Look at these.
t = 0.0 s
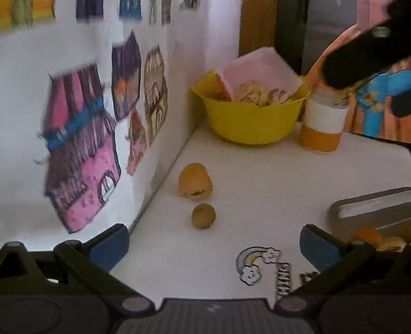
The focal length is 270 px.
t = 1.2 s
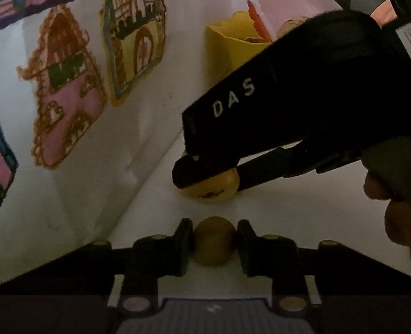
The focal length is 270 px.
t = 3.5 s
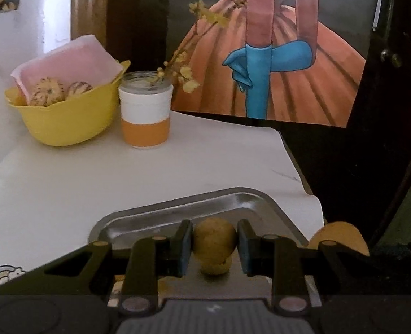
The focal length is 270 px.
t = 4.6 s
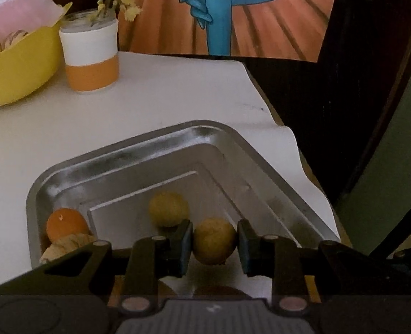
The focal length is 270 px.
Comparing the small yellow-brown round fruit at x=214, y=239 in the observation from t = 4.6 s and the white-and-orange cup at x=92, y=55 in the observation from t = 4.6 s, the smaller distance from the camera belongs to the small yellow-brown round fruit.
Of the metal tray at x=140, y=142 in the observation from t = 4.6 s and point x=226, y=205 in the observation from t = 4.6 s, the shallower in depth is point x=226, y=205 in the observation from t = 4.6 s.
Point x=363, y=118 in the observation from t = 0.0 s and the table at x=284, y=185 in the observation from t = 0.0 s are 0.57 m apart.
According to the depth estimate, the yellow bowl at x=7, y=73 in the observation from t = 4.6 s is 0.25 m from the camera.
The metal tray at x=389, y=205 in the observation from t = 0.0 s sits 0.32 m from the camera.
